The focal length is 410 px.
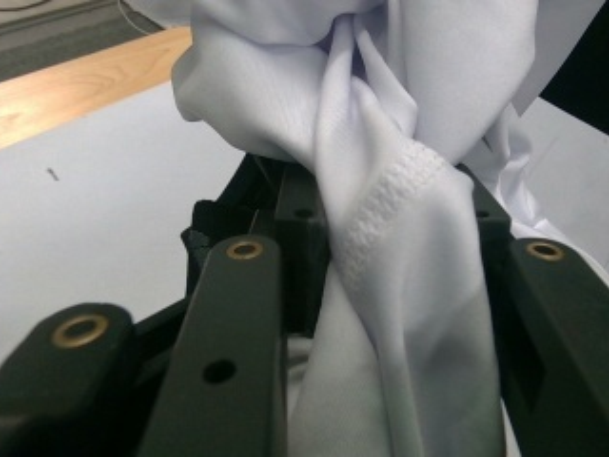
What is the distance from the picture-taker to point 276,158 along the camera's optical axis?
0.106 meters

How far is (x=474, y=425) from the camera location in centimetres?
7.0

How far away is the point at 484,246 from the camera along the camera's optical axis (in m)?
0.081

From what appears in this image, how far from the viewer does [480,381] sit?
0.071 meters

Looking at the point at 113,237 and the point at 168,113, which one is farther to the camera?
the point at 168,113

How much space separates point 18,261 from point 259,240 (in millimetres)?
241

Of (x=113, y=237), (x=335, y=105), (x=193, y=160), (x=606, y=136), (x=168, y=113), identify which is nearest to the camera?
(x=335, y=105)

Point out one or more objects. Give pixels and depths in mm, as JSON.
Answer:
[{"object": "cloth", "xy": [398, 219], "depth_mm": 74}]

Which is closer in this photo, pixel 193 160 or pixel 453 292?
pixel 453 292

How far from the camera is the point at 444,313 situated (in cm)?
7.3

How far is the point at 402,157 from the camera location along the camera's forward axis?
0.078 metres

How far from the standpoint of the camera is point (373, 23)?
9.6 cm

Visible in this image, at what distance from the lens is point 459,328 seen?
7.2cm

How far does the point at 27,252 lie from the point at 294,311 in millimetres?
243

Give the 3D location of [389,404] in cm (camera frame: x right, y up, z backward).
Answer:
(1.5, -3.1, -7.3)

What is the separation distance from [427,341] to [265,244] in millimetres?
35

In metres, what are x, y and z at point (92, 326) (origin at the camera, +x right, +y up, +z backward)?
(-0.032, -0.015, -0.066)
